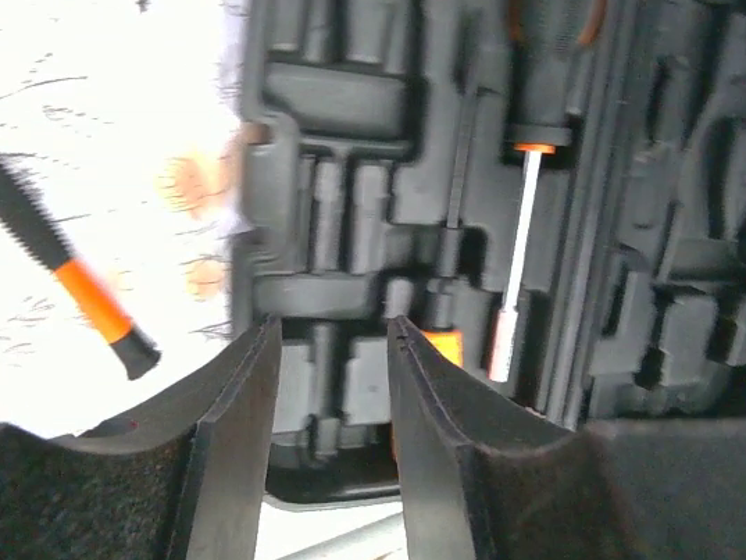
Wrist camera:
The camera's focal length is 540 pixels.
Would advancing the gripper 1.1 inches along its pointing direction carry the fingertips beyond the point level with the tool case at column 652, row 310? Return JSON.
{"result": false}
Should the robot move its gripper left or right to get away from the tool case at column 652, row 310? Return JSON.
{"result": "left"}
